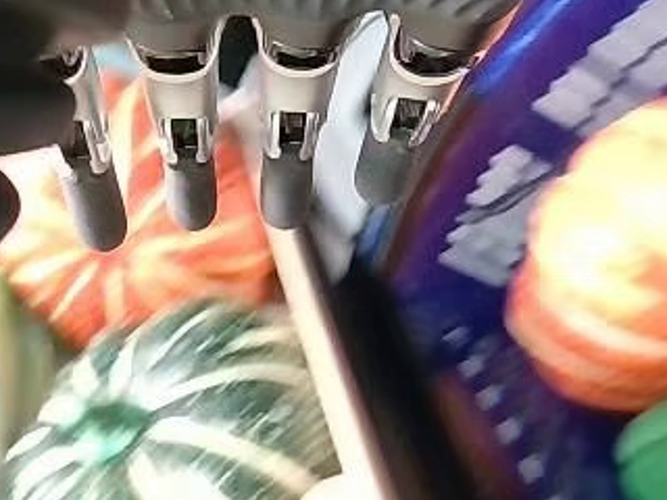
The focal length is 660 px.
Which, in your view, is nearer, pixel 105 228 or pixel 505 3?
pixel 505 3

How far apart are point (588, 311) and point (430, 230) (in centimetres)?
11.8

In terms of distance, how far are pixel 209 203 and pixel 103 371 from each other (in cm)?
21.8

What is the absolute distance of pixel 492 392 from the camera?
418 mm

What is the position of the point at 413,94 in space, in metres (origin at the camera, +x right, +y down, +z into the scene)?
(0.015, -0.029, 0.138)

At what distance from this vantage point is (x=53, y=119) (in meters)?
0.061

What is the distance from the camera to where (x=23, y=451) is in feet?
1.115

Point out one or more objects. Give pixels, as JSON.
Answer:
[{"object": "striped green squash", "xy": [159, 471]}, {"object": "basket", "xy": [607, 117]}]

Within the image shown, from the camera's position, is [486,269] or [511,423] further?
[486,269]

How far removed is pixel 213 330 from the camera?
345 mm

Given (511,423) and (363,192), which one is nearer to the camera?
(363,192)

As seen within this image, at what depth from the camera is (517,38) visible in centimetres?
41.5

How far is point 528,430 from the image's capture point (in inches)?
15.95

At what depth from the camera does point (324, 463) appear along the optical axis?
308mm

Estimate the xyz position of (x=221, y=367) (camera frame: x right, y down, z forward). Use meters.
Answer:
(-0.056, 0.059, 0.328)

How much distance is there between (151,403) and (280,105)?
223 millimetres

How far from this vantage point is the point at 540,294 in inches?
15.76

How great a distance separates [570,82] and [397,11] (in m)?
0.371
